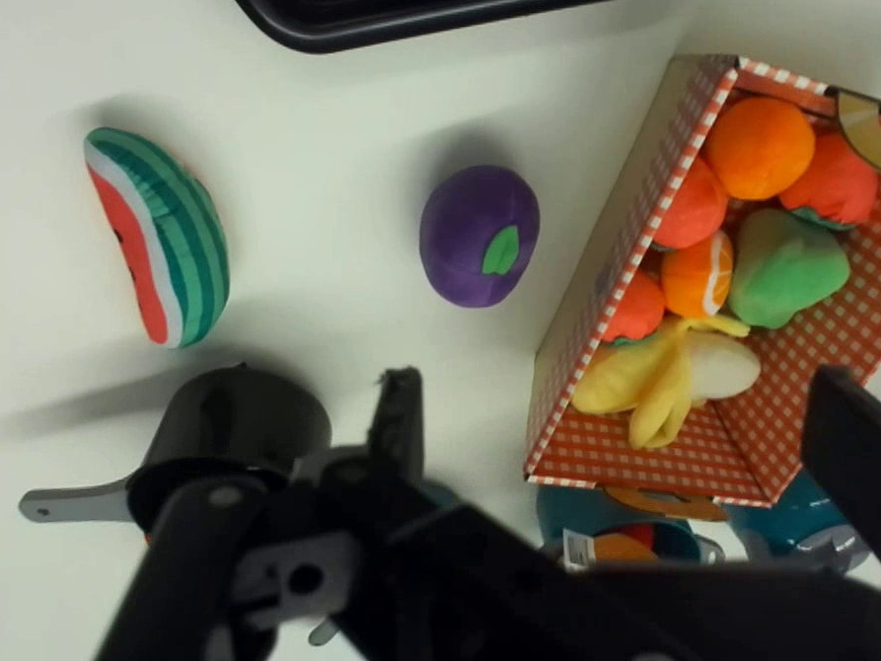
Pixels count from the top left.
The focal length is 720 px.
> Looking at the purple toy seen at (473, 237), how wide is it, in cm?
Roughly 6.3 centimetres.
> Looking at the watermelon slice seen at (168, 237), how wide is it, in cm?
Roughly 5.1 centimetres.
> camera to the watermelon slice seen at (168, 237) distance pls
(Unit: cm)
The watermelon slice seen at (168, 237) sits about 37.2 centimetres away.
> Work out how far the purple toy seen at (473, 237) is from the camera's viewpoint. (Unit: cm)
The depth is 36.7 centimetres.
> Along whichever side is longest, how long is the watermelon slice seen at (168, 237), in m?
Maybe 0.117 metres.
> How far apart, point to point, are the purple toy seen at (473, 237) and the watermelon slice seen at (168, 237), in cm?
The distance is about 15.7 centimetres.
